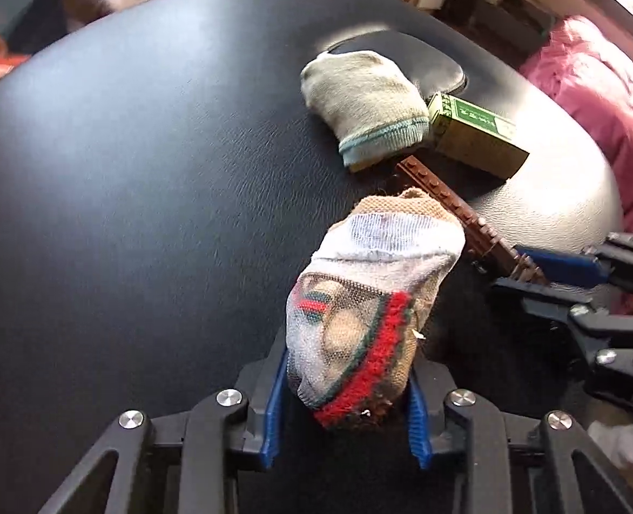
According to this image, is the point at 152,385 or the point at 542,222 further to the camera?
the point at 542,222

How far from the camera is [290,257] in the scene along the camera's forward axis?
0.506ft

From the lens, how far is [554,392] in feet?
0.464

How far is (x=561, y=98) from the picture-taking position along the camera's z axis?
0.428 m

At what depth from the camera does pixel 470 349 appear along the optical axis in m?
0.147

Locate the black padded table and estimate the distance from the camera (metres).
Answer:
(108, 193), 0.151 metres

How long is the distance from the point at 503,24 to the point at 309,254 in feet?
7.761

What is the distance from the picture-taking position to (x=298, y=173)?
0.582 feet

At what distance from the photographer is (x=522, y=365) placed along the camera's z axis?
0.147 metres

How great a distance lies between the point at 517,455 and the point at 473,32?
2.414 meters

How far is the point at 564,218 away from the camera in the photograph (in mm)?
209

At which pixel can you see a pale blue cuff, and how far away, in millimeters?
(386, 140), 167 millimeters

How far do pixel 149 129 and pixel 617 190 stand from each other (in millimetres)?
459

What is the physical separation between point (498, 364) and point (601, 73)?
767mm

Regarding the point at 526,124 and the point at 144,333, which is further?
the point at 526,124

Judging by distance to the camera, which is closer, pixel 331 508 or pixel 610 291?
pixel 331 508

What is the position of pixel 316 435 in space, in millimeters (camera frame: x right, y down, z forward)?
(-1, 72, 120)

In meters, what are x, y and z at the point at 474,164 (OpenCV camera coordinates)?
(0.109, -0.064, 0.205)

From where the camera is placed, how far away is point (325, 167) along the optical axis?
18.3 centimetres
